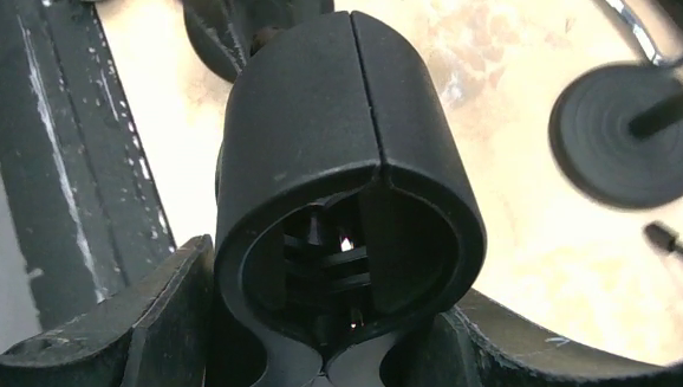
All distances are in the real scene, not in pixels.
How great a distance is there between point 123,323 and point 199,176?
1.060 feet

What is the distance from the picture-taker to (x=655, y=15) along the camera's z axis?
407 millimetres

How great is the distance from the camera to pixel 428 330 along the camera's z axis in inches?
3.93

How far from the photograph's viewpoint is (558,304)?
0.367 meters

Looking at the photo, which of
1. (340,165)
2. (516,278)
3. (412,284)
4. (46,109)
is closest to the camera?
(340,165)

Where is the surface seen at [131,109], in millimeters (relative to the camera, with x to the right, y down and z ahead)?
(-170, -68, 403)

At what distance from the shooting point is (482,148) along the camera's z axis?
390 mm

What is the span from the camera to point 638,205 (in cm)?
36.9

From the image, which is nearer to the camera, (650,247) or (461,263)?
(461,263)

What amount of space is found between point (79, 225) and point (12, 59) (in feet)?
0.517

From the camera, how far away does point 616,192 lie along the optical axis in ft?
1.210

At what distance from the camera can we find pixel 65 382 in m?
0.053

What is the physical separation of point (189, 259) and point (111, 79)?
34.5 centimetres

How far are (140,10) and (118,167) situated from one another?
13.8 centimetres

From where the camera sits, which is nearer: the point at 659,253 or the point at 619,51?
the point at 659,253

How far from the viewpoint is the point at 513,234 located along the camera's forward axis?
1.238 ft

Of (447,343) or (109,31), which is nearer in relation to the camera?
(447,343)

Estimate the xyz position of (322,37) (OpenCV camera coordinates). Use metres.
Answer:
(-0.004, -0.029, 0.094)

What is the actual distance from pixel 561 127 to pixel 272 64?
332 millimetres

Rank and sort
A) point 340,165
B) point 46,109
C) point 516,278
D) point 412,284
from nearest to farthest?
1. point 340,165
2. point 412,284
3. point 516,278
4. point 46,109

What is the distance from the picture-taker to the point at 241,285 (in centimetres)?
9.1

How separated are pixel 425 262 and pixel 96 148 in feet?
1.195

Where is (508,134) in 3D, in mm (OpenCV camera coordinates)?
(125, -44, 392)
